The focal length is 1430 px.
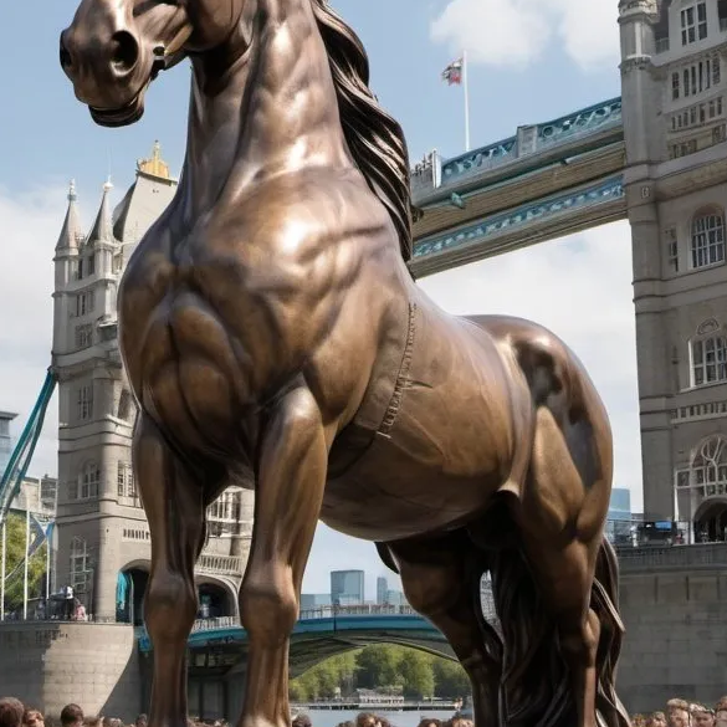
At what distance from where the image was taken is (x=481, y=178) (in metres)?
42.6

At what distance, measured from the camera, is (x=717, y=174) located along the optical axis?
3532cm

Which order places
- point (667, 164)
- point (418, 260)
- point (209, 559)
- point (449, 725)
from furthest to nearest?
1. point (209, 559)
2. point (418, 260)
3. point (667, 164)
4. point (449, 725)

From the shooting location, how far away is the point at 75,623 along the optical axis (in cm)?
4229

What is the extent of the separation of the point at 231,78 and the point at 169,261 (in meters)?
0.52

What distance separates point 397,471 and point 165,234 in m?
0.82

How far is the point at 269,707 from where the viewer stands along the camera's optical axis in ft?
10.2

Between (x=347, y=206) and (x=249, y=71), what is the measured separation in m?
0.41

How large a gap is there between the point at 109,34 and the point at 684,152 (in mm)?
34944

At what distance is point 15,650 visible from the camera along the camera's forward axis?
4249 cm

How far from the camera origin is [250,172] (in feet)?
10.9

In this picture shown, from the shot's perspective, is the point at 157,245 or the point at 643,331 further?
the point at 643,331

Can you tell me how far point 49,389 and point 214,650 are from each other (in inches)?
650

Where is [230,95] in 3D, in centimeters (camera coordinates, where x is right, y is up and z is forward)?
(-32, 65, 343)

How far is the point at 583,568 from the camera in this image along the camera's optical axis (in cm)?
420

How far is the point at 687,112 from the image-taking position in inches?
1435

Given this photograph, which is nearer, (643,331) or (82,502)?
(643,331)

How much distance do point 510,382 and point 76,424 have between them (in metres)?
51.6

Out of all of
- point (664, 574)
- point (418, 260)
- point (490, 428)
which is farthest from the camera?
point (418, 260)

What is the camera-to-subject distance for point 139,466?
329 centimetres

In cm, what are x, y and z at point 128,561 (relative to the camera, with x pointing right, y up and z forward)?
(-832, -700, 5072)

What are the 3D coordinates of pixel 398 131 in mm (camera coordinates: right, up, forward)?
(95, 632, 3881)

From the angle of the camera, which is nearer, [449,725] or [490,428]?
[490,428]
